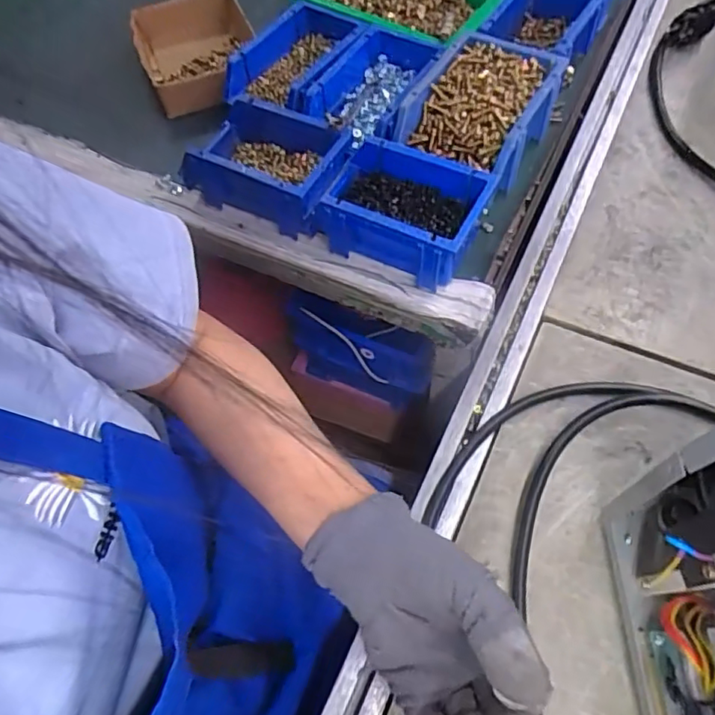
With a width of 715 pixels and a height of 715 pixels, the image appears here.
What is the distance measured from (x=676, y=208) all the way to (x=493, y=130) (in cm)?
21.8

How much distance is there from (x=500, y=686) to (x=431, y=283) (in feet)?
1.195

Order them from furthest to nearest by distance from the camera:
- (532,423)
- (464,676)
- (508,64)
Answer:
(508,64) > (532,423) > (464,676)

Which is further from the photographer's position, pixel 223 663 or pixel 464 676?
pixel 223 663

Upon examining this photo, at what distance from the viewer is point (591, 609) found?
1.423ft

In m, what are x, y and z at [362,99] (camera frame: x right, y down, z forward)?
(0.005, -0.292, 0.647)

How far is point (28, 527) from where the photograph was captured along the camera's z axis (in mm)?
227

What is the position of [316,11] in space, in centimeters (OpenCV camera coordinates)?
(-4.8, -40.7, 67.3)

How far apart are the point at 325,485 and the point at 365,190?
1.127 feet

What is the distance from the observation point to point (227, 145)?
0.636m

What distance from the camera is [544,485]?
477 millimetres

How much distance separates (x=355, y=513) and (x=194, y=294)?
0.538ft

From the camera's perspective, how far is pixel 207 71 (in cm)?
70.9

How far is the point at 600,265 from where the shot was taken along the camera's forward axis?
0.575 meters

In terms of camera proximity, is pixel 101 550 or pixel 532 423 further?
pixel 532 423

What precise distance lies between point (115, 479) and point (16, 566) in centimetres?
5.7

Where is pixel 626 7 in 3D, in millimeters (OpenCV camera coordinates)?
(359, -468, 764)

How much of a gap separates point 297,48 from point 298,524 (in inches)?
23.24

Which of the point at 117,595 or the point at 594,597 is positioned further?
the point at 594,597

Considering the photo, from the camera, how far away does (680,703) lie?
1.204 feet

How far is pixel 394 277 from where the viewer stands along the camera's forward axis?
0.562m

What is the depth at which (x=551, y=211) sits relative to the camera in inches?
24.35

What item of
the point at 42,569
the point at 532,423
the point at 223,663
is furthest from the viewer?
the point at 532,423
